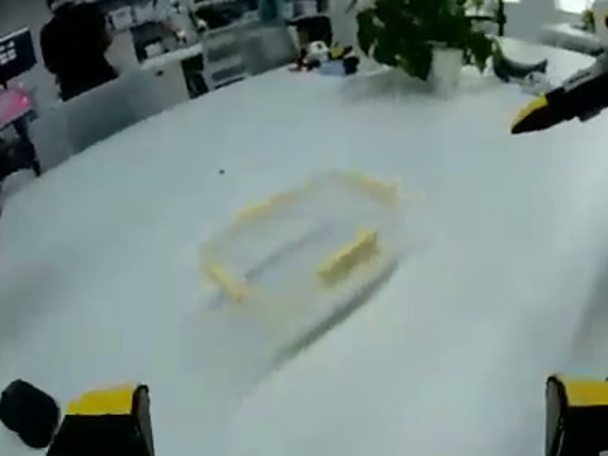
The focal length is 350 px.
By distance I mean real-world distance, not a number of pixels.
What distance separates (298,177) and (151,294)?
0.27m

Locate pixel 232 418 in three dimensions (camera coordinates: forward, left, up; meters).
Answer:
(0.247, 0.061, -0.151)

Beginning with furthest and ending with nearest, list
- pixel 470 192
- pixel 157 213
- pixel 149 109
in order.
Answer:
pixel 149 109 → pixel 157 213 → pixel 470 192

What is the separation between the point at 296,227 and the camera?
0.43 meters

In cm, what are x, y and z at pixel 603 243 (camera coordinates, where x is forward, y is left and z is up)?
(30.5, -35.4, -2.0)

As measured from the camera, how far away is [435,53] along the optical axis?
2.269ft

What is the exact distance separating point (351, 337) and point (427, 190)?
0.24 m

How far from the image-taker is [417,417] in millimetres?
223

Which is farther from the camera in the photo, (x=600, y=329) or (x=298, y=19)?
(x=298, y=19)

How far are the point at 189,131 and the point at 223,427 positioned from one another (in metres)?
0.71

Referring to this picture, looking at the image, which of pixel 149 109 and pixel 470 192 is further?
pixel 149 109

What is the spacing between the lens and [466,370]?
0.795 feet

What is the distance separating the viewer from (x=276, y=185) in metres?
0.52

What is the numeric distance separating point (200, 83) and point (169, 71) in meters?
0.38

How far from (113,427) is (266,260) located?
0.32m

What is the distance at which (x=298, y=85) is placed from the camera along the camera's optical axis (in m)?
0.97

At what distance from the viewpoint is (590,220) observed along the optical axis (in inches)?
13.35

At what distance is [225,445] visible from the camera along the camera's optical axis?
22.9cm

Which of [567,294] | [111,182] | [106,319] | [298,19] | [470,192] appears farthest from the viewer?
[298,19]

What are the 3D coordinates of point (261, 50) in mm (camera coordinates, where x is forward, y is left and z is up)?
(2459, 358, 1361)

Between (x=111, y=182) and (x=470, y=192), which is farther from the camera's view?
(x=111, y=182)

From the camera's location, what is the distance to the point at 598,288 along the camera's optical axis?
263mm

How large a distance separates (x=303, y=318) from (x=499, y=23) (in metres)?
2.40
